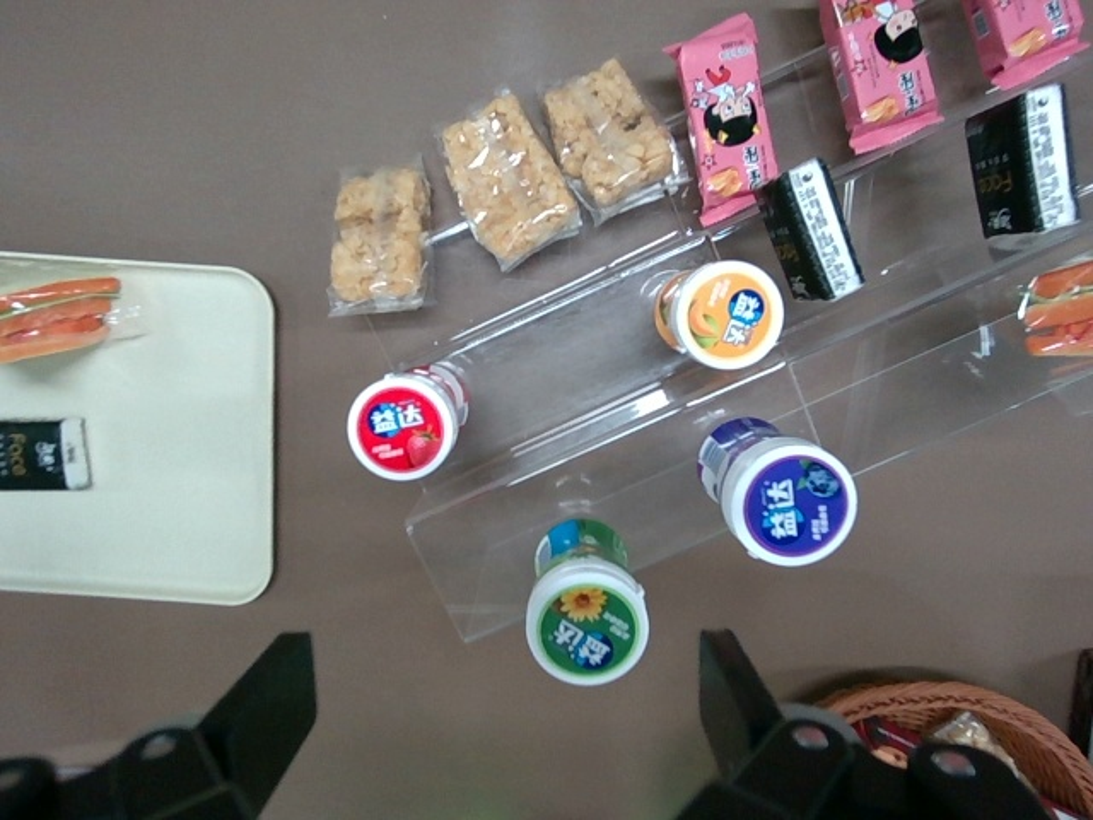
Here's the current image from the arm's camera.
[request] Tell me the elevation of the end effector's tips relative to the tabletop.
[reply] About 359 mm.
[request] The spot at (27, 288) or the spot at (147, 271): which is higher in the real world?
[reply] The spot at (27, 288).
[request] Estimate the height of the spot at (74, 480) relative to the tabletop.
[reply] About 19 mm.
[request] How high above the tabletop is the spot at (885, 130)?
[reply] About 54 mm.
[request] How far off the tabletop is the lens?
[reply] About 504 mm.
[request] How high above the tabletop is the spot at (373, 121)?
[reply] About 0 mm.
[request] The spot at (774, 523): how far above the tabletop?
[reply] About 232 mm.
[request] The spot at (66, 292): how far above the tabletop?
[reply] About 41 mm.
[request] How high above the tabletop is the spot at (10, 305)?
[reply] About 72 mm.
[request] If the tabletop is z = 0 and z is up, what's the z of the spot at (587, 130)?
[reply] About 37 mm.
